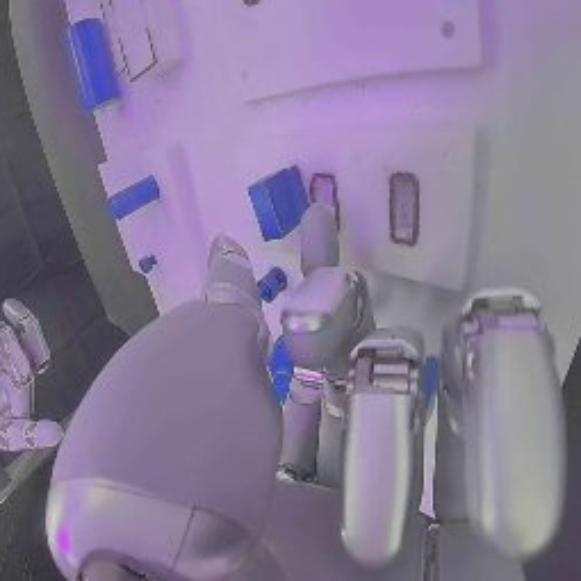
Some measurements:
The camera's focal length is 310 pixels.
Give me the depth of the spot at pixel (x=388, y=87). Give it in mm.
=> Depth: 105 millimetres.
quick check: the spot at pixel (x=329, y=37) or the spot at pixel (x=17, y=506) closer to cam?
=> That's the spot at pixel (x=329, y=37).
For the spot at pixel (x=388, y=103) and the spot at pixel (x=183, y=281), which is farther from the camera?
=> The spot at pixel (x=183, y=281), it's more distant.
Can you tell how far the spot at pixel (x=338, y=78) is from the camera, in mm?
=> The spot at pixel (x=338, y=78) sits about 109 millimetres away.
